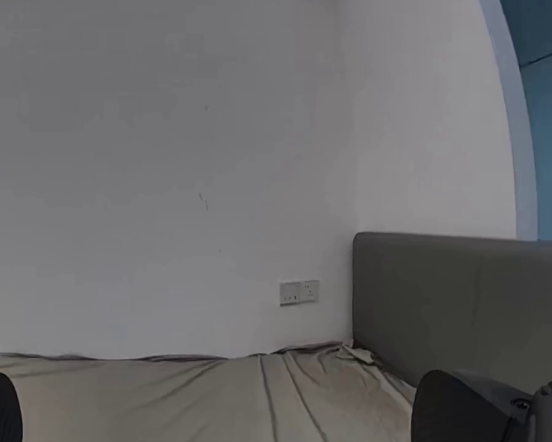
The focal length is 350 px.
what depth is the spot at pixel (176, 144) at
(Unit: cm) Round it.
About 135 centimetres from the camera.
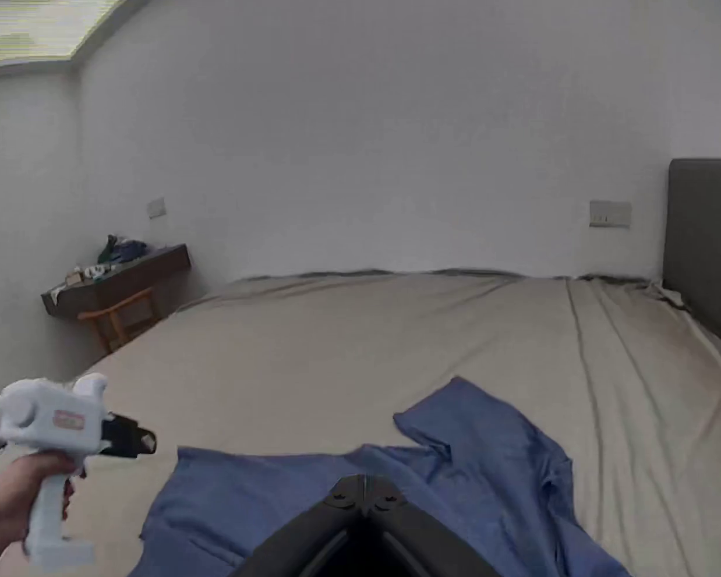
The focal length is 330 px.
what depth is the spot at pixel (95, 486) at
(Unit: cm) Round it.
About 39 centimetres from the camera.
